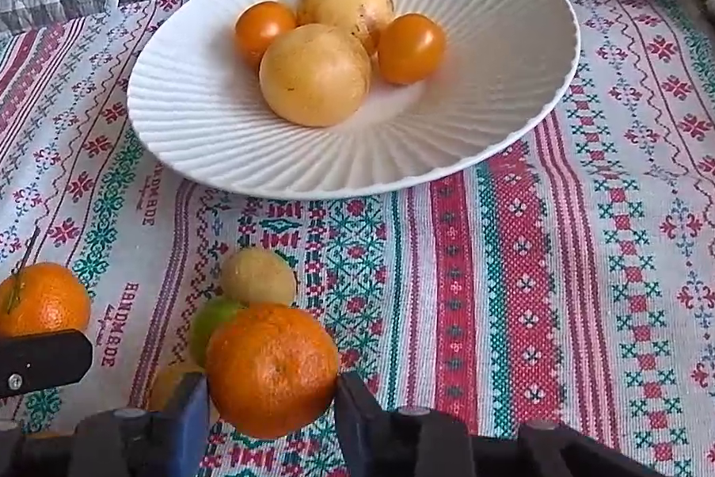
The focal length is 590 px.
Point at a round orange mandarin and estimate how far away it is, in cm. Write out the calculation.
Location: (273, 370)
Edge pixels: (255, 305), (290, 433)
Size in the image = sqrt((290 - 255)^2 + (433 - 305)^2) = 133 px
Real size ≈ 3.2 cm
Distance = focal length * real size / size in the image = 590 * 3.2 / 133 = 14.2 cm
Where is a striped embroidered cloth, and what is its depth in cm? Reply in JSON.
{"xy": [592, 283], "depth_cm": 18.9}
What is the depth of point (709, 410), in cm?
14.8
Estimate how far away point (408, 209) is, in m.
0.226
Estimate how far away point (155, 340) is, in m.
0.231
